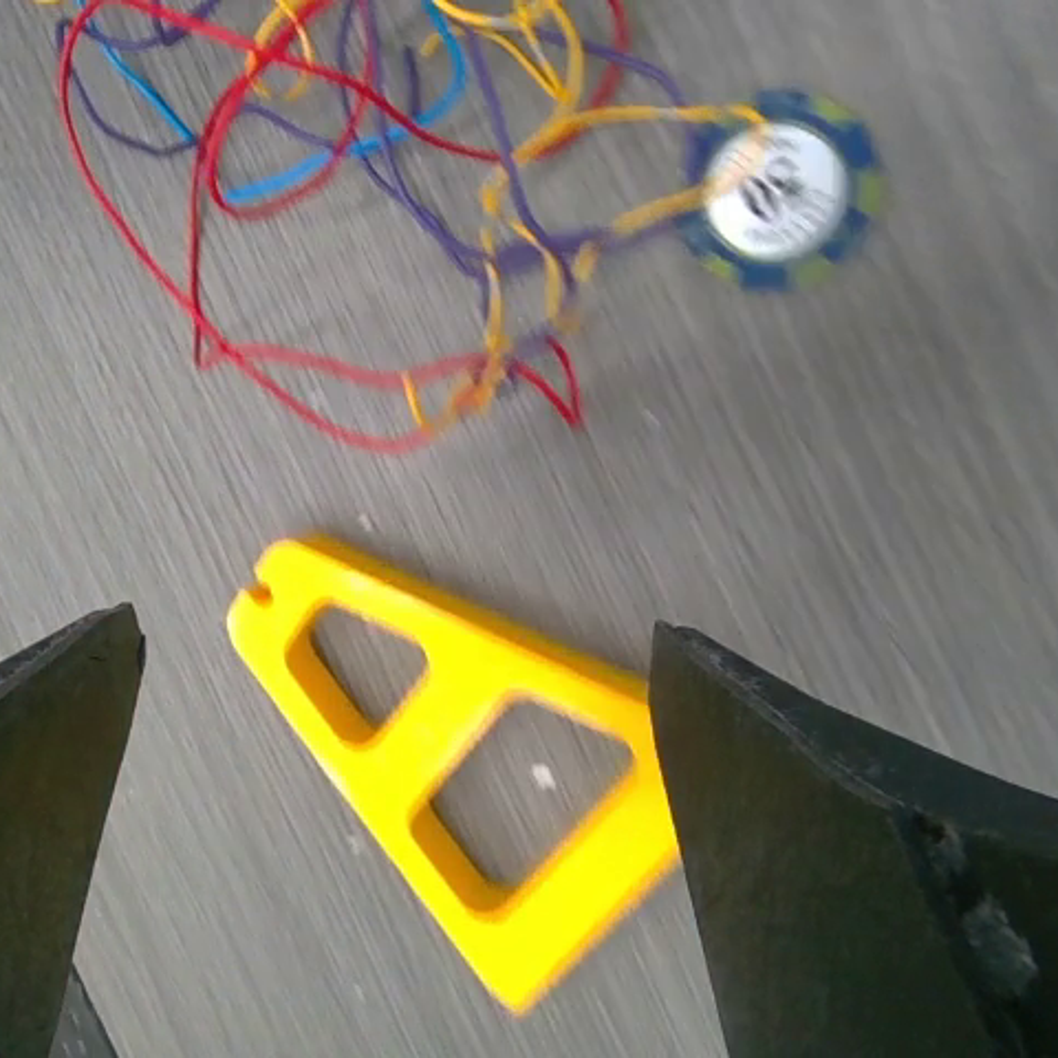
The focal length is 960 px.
From this vantage point, how far off is the blue-rimmed chip? Measure in cm. Digits only. 20.1
Quick check: width of the blue-rimmed chip? Measure in cm. Digits only. 3.9
